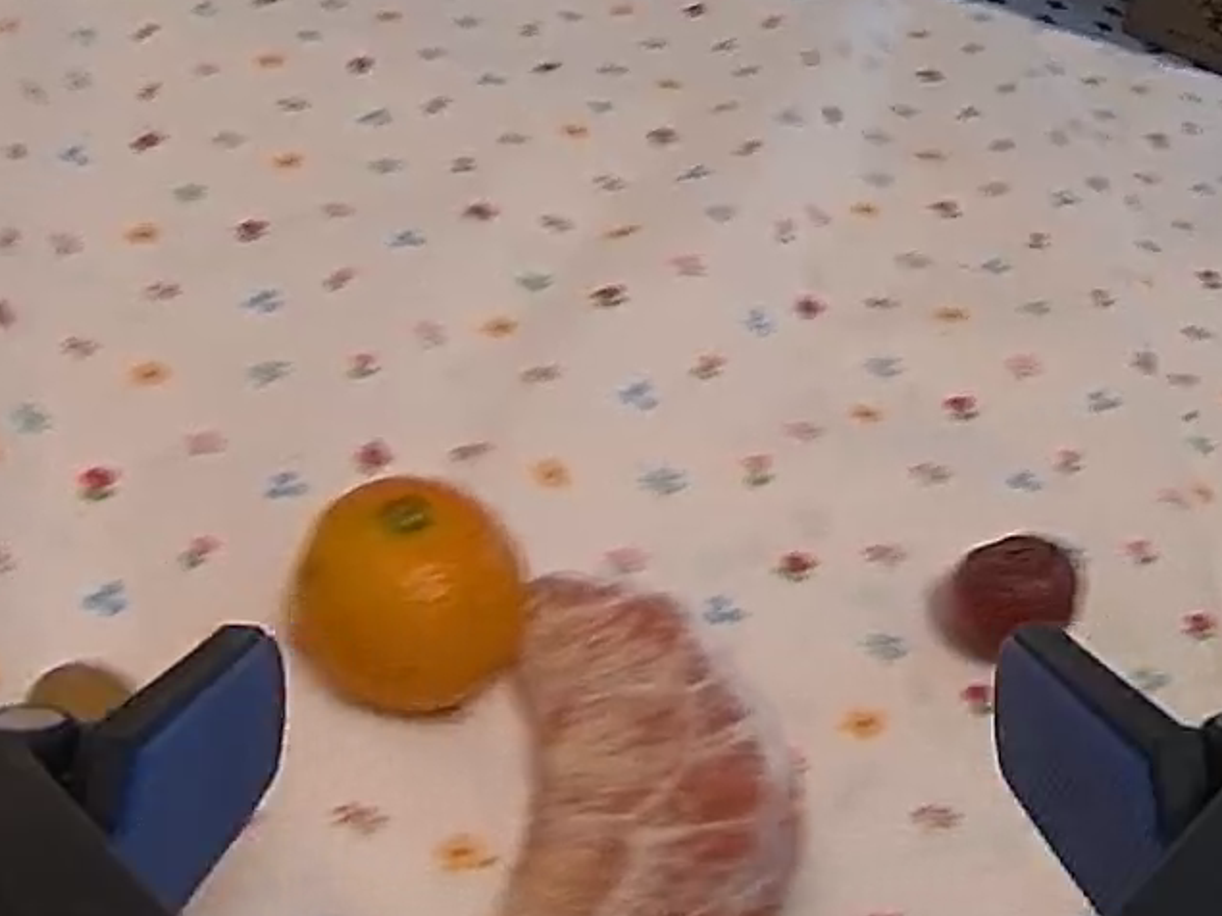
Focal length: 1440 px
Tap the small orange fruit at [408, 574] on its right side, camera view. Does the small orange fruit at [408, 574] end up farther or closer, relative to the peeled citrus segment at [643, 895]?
farther
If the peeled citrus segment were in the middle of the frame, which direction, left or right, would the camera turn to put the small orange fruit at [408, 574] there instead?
left
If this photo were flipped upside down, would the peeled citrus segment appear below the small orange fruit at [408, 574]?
no
